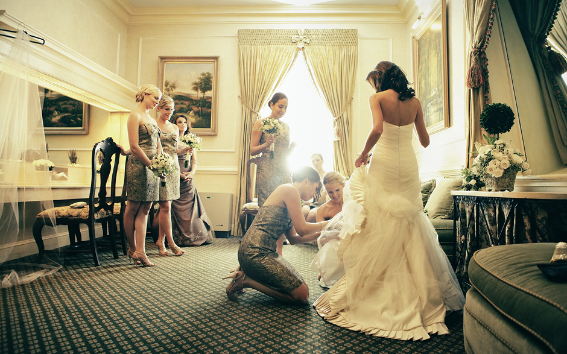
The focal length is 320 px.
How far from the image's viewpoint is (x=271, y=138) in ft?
10.8

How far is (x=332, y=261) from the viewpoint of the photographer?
2.62 metres

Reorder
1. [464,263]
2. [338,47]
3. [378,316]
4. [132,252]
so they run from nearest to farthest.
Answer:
[378,316] < [464,263] < [132,252] < [338,47]

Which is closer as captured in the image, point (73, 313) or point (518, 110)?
point (73, 313)

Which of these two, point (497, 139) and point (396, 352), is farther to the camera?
point (497, 139)

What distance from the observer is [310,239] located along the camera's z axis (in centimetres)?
245

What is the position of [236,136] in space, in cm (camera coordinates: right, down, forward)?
(-90, -78, 614)

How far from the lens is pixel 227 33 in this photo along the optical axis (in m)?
6.21

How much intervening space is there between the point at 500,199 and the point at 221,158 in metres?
4.83

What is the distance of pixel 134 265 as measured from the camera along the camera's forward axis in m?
3.39

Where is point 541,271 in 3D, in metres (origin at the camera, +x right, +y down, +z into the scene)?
(0.96, 0.35, 1.19)

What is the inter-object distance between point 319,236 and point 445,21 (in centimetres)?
368

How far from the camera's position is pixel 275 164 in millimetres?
3338

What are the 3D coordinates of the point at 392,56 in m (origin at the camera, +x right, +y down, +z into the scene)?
(2.05, -2.26, 5.98)

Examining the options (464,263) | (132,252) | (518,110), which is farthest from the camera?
(132,252)

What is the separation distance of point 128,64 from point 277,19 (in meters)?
3.04

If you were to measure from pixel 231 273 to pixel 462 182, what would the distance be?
2480 mm

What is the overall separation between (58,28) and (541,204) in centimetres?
575

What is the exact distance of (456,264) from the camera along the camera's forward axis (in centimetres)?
252

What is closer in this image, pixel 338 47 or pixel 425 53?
pixel 425 53

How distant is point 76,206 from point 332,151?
417 centimetres

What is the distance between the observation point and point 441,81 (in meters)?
4.41

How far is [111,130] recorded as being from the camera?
5617 mm
